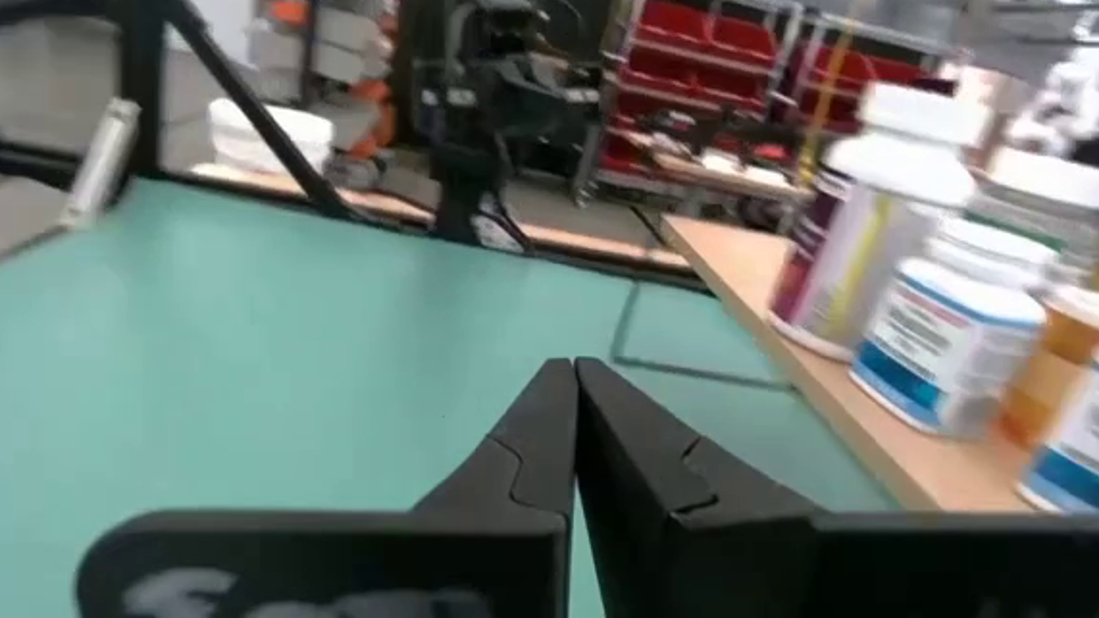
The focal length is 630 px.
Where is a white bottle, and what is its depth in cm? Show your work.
Position in the image: (957, 322)
Edge pixels: (906, 420), (1005, 231)
Size in pixels = sqrt((1005 - 906)^2 + (420 - 231)^2) = 213 px
True size: about 8.4 cm
Distance from the camera = focal length * true size / size in pixels = 630 * 8.4 / 213 = 24.8 cm
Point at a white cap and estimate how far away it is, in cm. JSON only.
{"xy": [922, 114], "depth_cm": 27.2}
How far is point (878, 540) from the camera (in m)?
0.035
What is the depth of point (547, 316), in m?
0.640
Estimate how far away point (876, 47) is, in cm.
429.9
